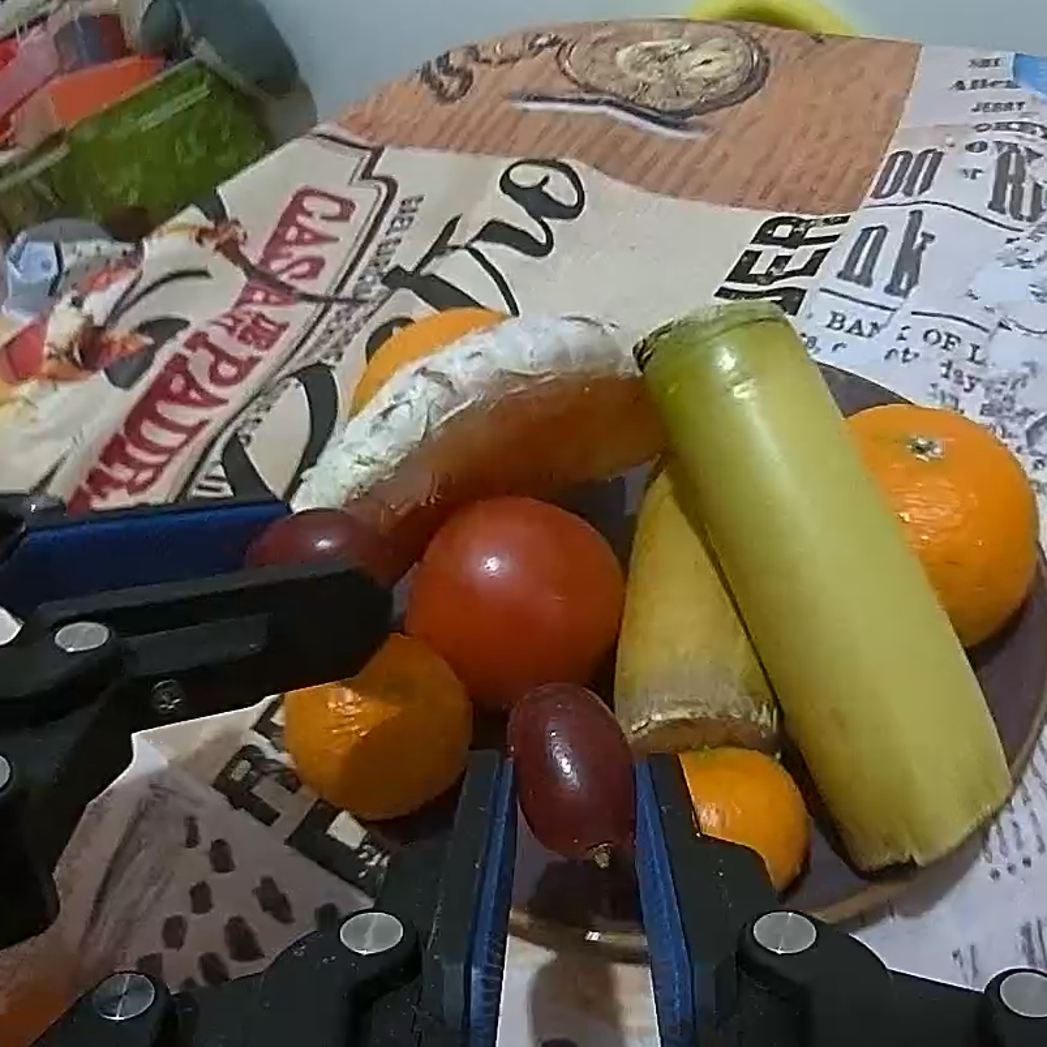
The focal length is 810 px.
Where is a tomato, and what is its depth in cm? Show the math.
Location: (519, 588)
Opposite edges: (445, 523), (593, 675)
Size in pixels = sqrt((593 - 445)**2 + (675 - 523)**2) = 212 px
Actual size ~ 4.4 cm
Depth = focal length * actual size / size in pixels = 810 * 4.4 / 212 = 16.8 cm
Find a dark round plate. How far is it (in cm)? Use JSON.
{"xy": [570, 906], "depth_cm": 14.2}
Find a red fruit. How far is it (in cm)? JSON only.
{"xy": [570, 747], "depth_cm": 11.6}
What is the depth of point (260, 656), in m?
0.100
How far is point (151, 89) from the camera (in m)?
1.125
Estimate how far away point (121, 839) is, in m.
0.184
